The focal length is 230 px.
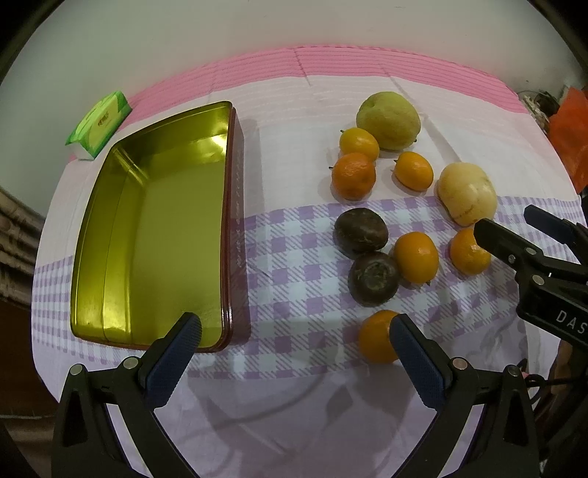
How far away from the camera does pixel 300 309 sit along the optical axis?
169 mm

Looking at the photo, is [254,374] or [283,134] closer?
[254,374]

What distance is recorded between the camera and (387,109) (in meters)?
0.17

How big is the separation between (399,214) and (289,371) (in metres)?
0.16

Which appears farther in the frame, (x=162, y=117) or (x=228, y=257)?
(x=162, y=117)

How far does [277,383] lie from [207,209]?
16.7cm

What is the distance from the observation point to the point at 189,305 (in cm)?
17.4

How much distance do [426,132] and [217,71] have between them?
0.38m

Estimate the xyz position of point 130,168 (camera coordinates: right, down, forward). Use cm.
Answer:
(-22.6, -11.1, 23.6)

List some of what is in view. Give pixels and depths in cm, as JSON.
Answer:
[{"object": "gold tin", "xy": [154, 228], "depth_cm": 20.2}]

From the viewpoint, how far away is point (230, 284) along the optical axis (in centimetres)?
13.4

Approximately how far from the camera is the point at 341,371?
151mm

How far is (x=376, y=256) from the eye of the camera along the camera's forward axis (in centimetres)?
15.8

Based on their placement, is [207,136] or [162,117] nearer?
[207,136]

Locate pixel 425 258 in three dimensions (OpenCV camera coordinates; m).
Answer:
(0.095, 0.006, 0.146)

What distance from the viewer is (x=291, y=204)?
200 millimetres

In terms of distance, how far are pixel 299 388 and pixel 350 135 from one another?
0.22m

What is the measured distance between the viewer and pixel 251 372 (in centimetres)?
15.5
